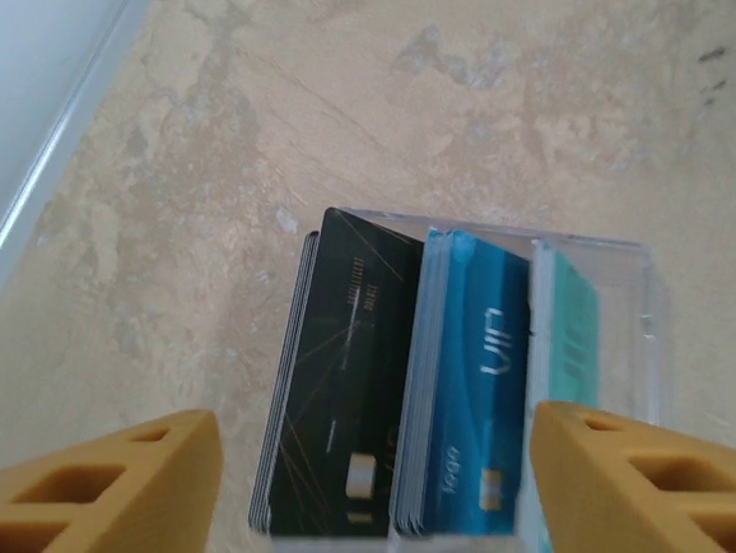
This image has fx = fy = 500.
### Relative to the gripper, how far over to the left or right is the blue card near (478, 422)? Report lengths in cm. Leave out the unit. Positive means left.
-3.2

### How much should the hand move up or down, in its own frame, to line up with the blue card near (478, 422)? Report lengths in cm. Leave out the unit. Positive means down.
3.9

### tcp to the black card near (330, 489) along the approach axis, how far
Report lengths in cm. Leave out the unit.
2.4

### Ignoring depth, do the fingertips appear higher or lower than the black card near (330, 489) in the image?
higher

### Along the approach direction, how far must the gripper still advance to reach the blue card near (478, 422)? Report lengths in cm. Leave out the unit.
3.8

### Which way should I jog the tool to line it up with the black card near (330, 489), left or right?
left

